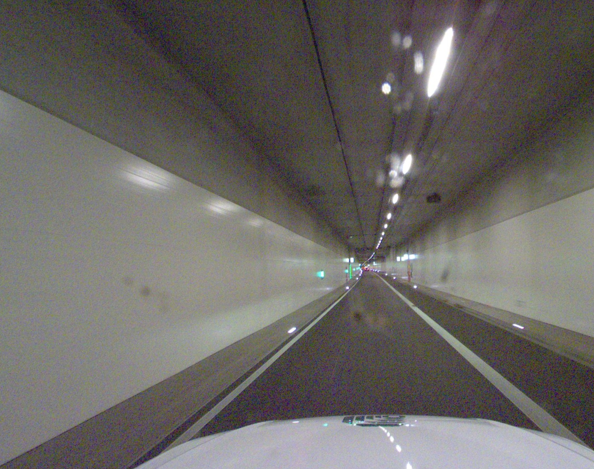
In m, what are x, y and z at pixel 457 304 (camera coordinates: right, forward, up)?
(6.65, 14.87, -2.83)

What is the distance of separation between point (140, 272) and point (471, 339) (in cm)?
619

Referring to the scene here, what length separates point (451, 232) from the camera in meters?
20.4

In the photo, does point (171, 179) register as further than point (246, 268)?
No

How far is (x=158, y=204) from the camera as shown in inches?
236

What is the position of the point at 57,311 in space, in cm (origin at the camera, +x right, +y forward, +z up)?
(-221, 410, -74)

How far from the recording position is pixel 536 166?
9386mm

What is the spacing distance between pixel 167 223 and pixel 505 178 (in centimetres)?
1044

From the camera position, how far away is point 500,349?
631 cm

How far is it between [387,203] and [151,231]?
49.4 ft

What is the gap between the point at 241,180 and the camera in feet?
31.6

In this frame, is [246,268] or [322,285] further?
[322,285]

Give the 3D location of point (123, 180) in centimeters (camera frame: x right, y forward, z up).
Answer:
(-205, 530, 62)

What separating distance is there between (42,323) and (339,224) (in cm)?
2596

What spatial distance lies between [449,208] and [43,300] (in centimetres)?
1991

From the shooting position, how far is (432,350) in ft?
21.7

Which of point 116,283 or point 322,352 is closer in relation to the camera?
point 116,283

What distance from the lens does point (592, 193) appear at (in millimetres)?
6874

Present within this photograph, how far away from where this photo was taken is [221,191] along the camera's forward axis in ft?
27.4

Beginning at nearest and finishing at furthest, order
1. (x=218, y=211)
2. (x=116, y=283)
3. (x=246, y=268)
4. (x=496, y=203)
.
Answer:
1. (x=116, y=283)
2. (x=218, y=211)
3. (x=246, y=268)
4. (x=496, y=203)

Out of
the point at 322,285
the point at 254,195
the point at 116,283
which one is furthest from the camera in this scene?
the point at 322,285

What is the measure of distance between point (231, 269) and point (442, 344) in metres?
4.66

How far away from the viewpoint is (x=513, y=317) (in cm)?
995
